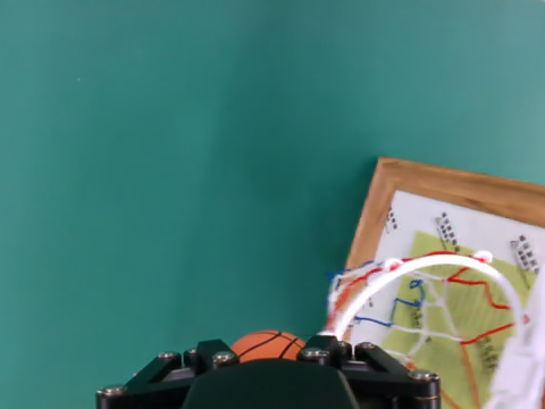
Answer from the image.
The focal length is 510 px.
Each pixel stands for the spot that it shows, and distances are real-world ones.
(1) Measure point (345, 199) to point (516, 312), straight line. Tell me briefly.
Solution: Just about 22.9 cm.
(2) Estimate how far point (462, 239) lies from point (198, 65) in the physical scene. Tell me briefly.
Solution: Straight line: 30.1 cm.
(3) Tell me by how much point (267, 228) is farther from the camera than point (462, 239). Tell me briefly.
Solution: 9.7 cm.
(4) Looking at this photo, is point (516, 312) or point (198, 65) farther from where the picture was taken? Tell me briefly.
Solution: I'd go with point (198, 65).
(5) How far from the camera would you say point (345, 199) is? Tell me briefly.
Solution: About 55.4 cm.
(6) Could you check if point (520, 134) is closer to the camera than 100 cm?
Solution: Yes
